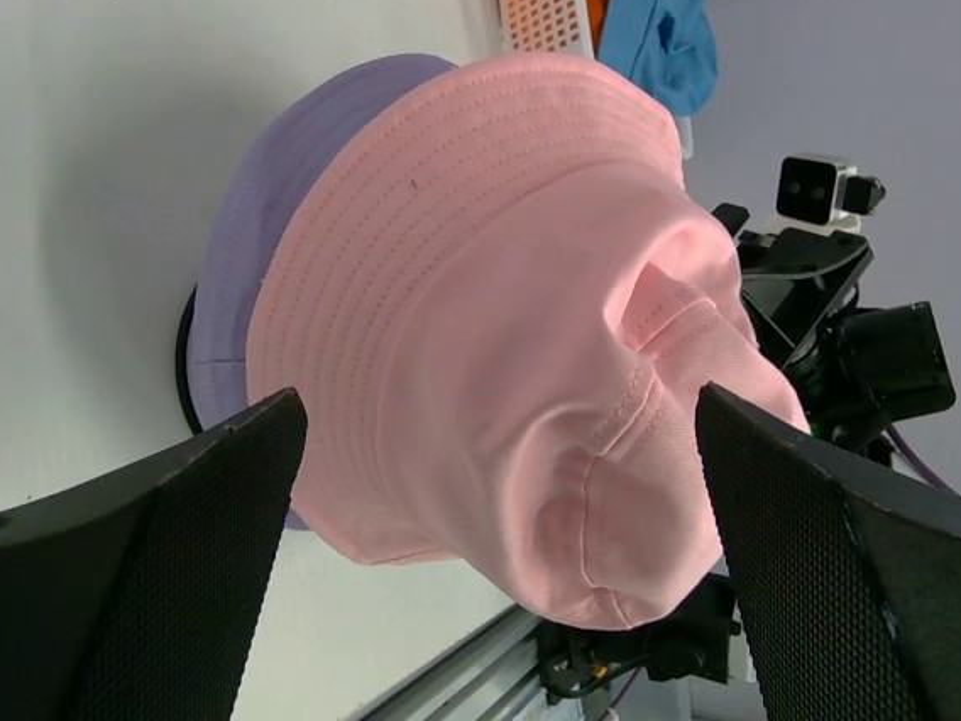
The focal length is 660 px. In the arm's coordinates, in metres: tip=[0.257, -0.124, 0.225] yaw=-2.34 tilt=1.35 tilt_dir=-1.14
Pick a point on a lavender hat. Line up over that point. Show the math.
Lavender hat: at (280, 188)
Spot straight below the gripper: (36, 442)
Offset right in the image ~ 0.009 m
Offset up in the image ~ 0.081 m
Image right, in the arm's axes = (cos(yaw), sin(yaw)) = (cos(-2.34), sin(-2.34)) = (-0.696, -0.718)
Image up, in the arm's axes = (-sin(yaw), cos(yaw)) = (0.718, -0.696)
Move = offset right * image right + offset up * image up = 0.009 * (-0.696, -0.718) + 0.081 * (0.718, -0.696) = (0.052, -0.063) m
Goal = tip + move = (0.257, -0.124) + (0.052, -0.063) = (0.309, -0.187) m
Distance to move = sqrt(0.052**2 + (-0.063)**2) = 0.082 m
Already lined up (within 0.02 m)? 0.082 >= 0.02, so no
